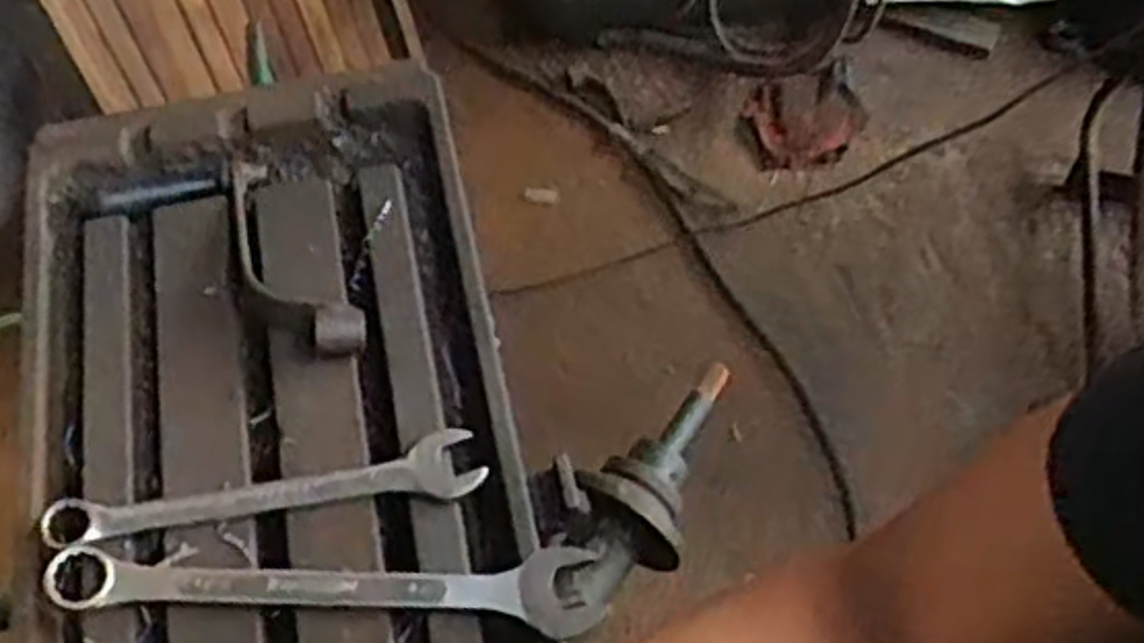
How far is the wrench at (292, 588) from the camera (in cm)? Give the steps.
Edge pixels: (50, 602), (608, 602)
Real span across the line of sight: about 27.7 cm
Apparent span = 608 - 50 = 558 px
Focal length: about 1190 px
Depth = focal length * real span / apparent span = 1190 * 27.7 / 558 = 59.1 cm
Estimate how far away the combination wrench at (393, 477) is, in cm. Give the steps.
Edge pixels: (37, 524), (487, 468)
Real span across the line of sight: about 23.6 cm
Apparent span = sqrt((487 - 37)^2 + (524 - 468)^2) = 453 px
Depth = focal length * real span / apparent span = 1190 * 23.6 / 453 = 62.0 cm
